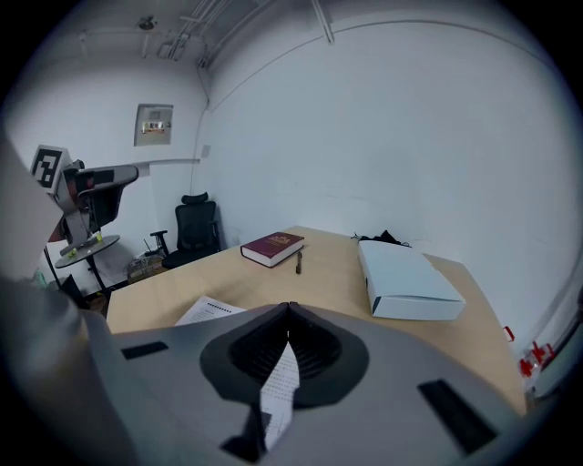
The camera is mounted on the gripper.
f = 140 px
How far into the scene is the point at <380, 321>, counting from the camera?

Maybe 0.234m.

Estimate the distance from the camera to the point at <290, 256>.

Around 0.524m.

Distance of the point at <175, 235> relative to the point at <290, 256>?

Estimated: 1.783m.

